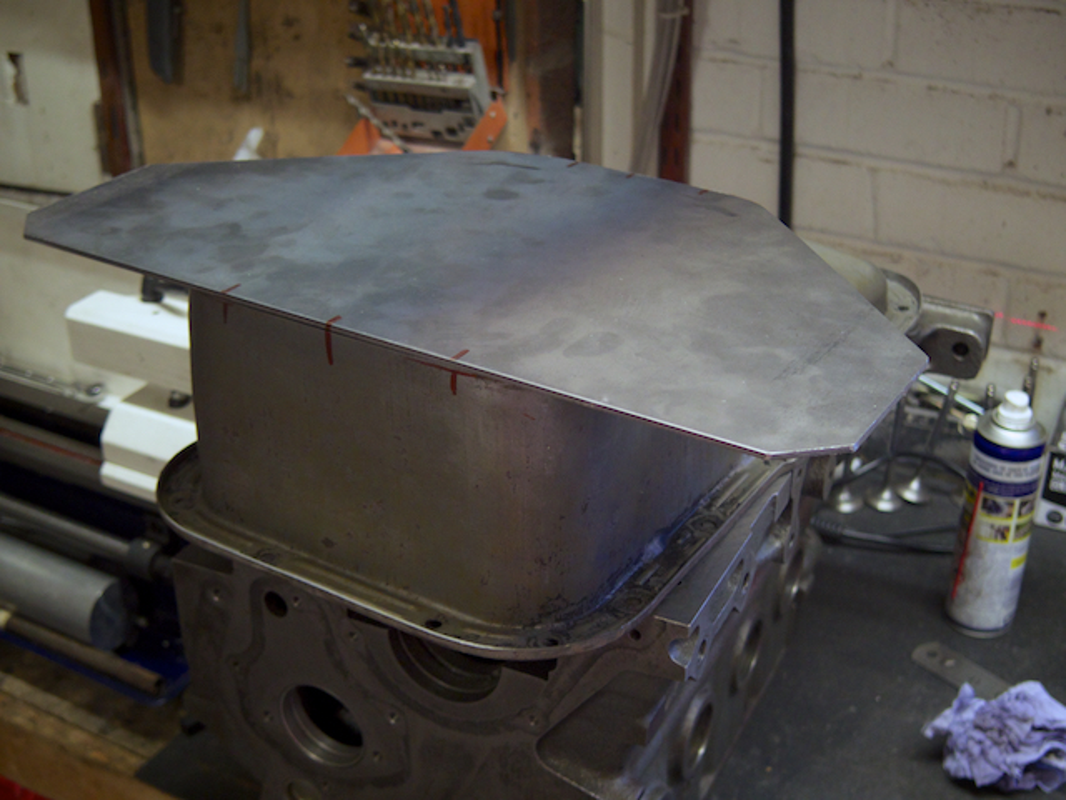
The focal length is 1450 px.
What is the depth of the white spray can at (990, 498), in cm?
112.3
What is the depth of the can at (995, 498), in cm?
112.3
